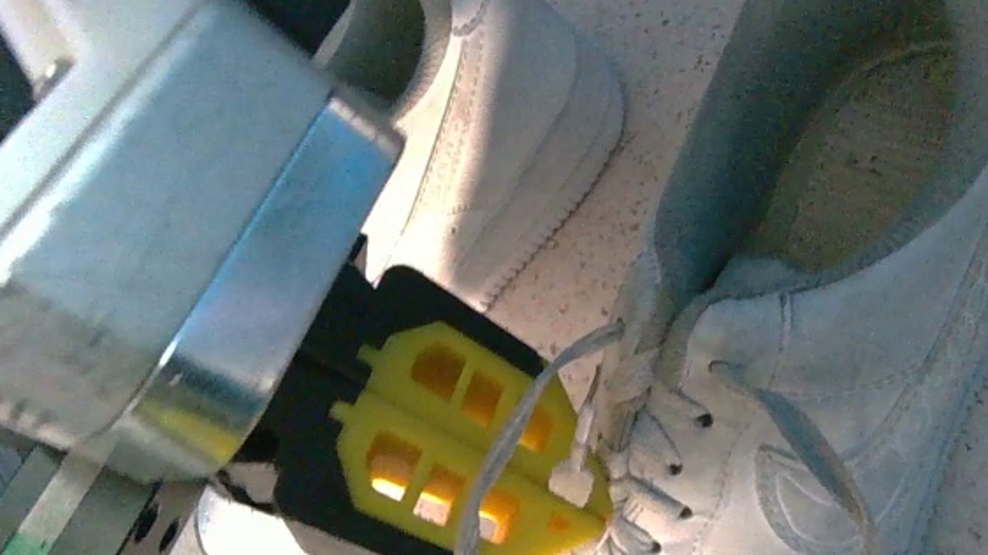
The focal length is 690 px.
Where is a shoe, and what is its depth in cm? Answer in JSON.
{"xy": [501, 99], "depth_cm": 23.3}
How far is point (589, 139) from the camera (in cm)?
26.9
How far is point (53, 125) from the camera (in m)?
0.07
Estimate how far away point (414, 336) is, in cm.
13.2
